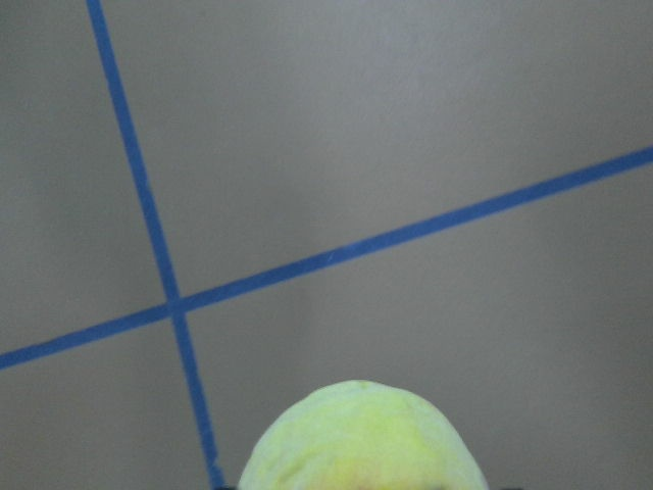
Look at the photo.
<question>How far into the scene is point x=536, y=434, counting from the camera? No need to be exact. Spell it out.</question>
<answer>Thirty centimetres.</answer>
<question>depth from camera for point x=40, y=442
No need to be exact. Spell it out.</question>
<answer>Thirty-two centimetres.</answer>
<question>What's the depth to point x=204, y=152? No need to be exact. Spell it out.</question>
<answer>Thirty-three centimetres.</answer>
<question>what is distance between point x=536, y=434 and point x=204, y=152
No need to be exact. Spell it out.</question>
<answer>Twenty-nine centimetres.</answer>
